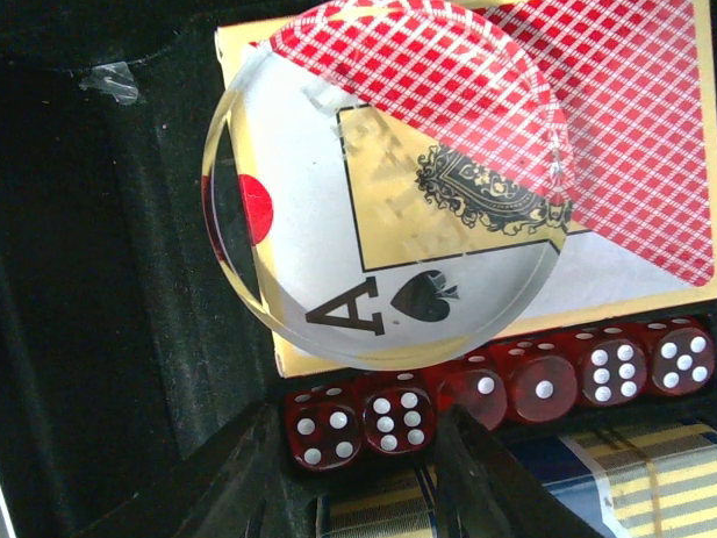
From the lens, the card deck @ column 637, row 163 is about 3.3 inches away.
The estimated depth of the disc @ column 387, row 180 from the camera is 3.1 inches.
The case @ column 102, row 279 has a depth from the camera of 3.9 inches.
The distance between the lens and the spot at column 414, row 370 is 4.0 inches.
The spot at column 153, row 334 lies at roughly 4.2 inches from the camera.
A straight line from the spot at column 183, row 92 to the case @ column 102, row 279 would be 1.7 inches long.
The spot at column 238, row 27 appears at a camera distance of 3.1 inches.
The direct distance between the card deck @ column 637, row 163 and the disc @ column 387, row 180 works out to 1.9 inches.
